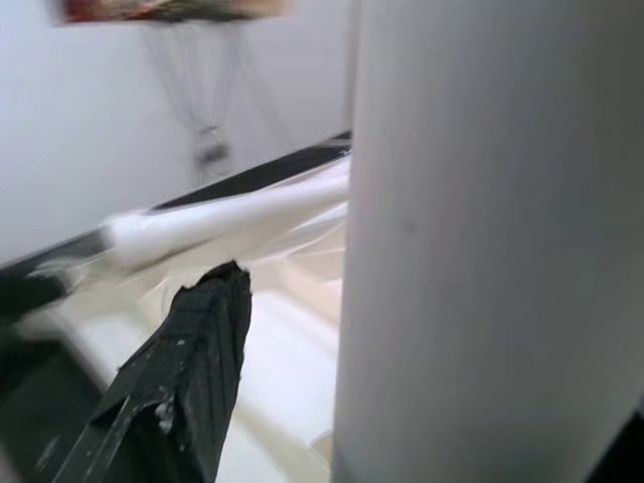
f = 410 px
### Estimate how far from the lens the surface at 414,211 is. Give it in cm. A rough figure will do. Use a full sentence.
Relative to the camera, the surface at 414,211 sits at a depth of 6 centimeters.

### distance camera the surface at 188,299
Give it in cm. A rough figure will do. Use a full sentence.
The surface at 188,299 sits 8 centimeters from the camera.

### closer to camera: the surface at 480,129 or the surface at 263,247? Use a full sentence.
Of the surface at 480,129 and the surface at 263,247, the shallower in depth is the surface at 480,129.

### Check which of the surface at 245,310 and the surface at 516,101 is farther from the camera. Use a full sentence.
Between the surface at 245,310 and the surface at 516,101, the object deeper in the scene is the surface at 245,310.

